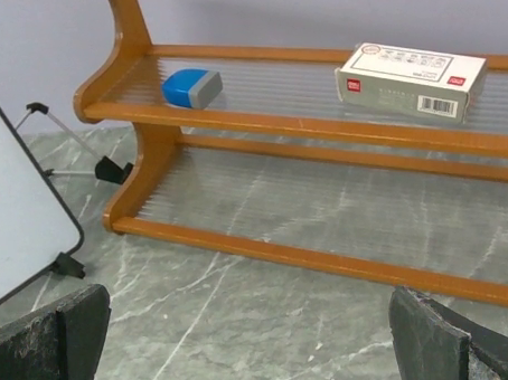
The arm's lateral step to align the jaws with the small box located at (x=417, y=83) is 128 mm right.
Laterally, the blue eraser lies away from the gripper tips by 68 mm left.
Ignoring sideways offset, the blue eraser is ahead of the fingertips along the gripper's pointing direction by 339 mm.
